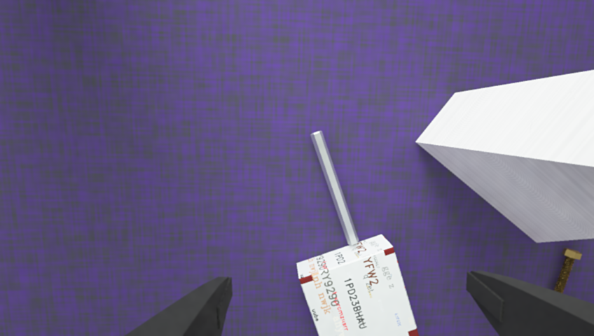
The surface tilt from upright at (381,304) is 90 deg.
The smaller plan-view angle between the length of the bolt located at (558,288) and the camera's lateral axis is 77 deg.
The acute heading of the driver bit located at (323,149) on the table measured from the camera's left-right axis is 70 deg.
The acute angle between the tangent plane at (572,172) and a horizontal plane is 90 deg.
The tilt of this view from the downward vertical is 9 deg.
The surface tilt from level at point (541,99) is 90 deg.
